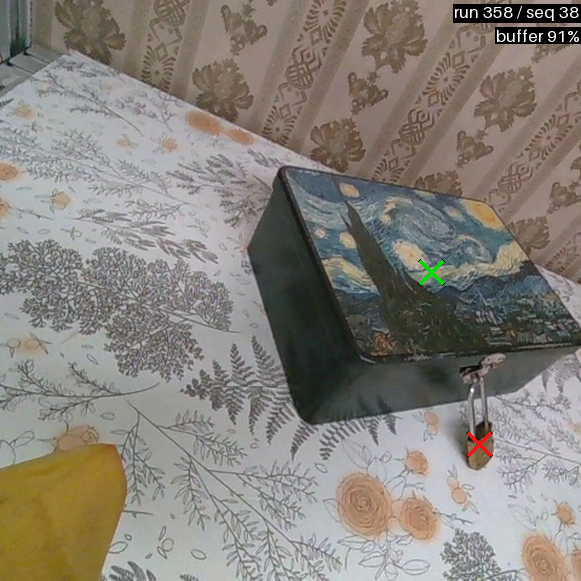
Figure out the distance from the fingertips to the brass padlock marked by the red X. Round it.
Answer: 29 centimetres.
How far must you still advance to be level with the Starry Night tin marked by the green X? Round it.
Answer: Close to 26 centimetres.
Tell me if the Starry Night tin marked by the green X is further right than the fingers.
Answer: Yes.
